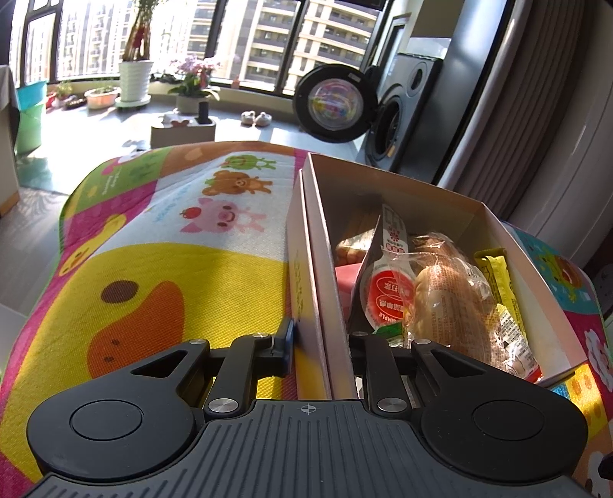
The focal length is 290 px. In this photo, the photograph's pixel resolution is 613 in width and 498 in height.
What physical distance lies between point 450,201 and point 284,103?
2.32m

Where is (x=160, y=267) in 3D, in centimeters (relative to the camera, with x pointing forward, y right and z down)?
(17.9, -10.3, 1.0)

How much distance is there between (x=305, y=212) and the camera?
0.17 m

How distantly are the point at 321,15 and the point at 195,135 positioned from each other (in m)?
1.87

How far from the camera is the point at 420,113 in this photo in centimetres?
103.1

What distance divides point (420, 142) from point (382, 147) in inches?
15.78

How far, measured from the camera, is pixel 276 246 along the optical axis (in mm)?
224

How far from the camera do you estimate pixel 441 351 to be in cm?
8.1

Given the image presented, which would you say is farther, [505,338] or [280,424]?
[505,338]

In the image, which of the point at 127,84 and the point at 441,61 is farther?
the point at 127,84

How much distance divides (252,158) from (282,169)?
0.141ft

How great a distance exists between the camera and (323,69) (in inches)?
55.37

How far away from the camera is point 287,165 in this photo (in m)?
0.34

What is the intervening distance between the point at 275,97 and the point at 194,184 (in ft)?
7.43

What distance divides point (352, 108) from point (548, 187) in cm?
121.4

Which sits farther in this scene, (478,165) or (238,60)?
(238,60)

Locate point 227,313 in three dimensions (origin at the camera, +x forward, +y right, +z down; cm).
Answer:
(16.5, -4.9, 3.6)

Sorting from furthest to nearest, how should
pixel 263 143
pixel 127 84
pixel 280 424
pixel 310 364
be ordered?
pixel 127 84 > pixel 263 143 > pixel 310 364 > pixel 280 424

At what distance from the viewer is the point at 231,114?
208.6cm

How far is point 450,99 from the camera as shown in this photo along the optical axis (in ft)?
2.68

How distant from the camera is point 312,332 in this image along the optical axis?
11.8 cm

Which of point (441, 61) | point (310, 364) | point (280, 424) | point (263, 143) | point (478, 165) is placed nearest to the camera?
point (280, 424)

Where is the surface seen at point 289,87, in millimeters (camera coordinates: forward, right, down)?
(2209, -170, -1452)
